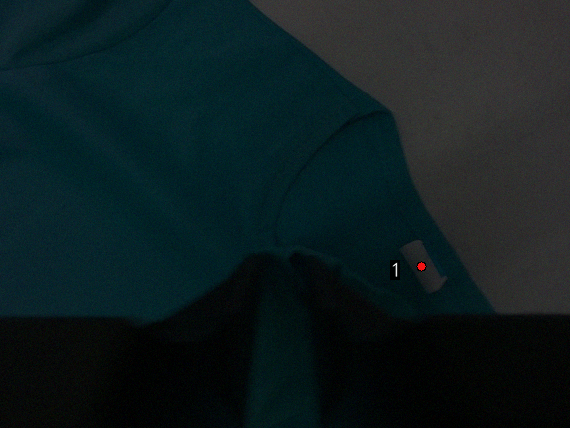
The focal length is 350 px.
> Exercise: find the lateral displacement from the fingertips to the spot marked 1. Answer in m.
right by 0.075 m
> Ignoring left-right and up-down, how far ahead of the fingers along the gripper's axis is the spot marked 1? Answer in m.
0.014 m
